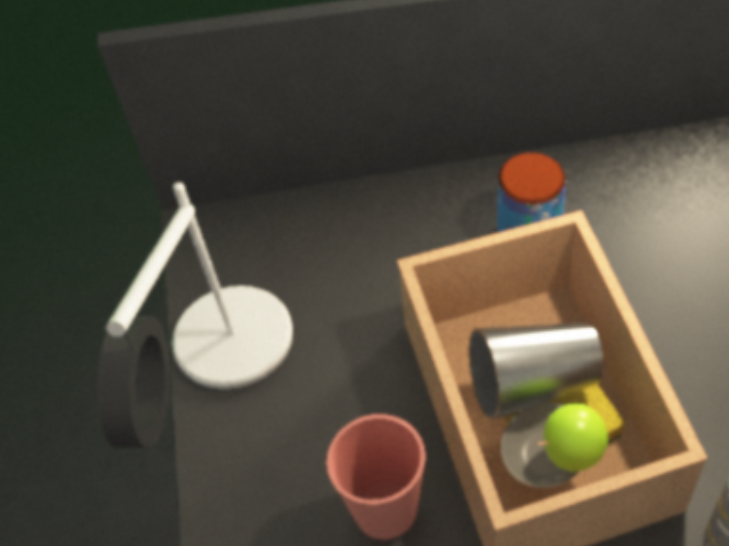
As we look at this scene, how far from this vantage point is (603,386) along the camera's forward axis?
108.0 cm

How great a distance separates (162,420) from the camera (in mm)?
921

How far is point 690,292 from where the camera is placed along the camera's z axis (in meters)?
1.140

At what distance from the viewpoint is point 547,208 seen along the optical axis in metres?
1.109

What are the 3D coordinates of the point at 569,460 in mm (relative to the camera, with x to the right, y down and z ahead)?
(186, 170, 930)

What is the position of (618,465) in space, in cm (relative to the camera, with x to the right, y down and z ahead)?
(25.6, 19.5, 102.6)

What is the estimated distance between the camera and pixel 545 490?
102.0 centimetres

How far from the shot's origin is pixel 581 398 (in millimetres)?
1044

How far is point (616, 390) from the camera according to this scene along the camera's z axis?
107.5cm

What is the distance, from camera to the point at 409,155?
4.431ft

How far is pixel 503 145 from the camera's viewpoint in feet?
4.466

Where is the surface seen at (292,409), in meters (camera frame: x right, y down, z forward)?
(-0.070, 0.141, 1.107)
